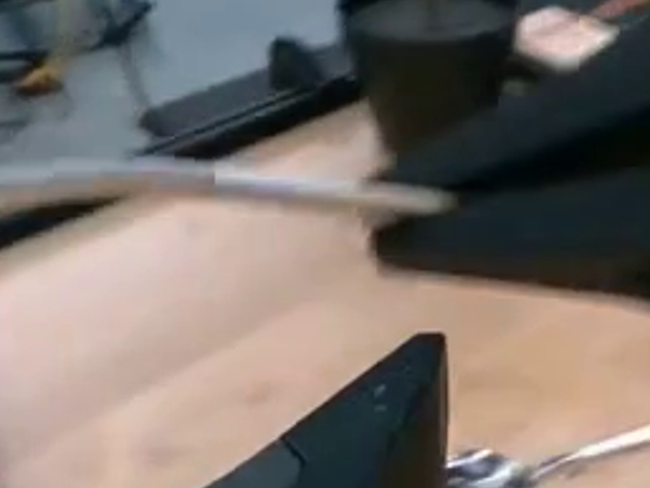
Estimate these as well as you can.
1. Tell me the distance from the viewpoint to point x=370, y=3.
about 549 mm
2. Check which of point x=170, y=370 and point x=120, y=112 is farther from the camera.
point x=120, y=112
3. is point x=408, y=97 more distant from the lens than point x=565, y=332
yes
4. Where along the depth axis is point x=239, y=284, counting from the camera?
about 479 mm
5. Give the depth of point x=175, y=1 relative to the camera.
about 3128 mm
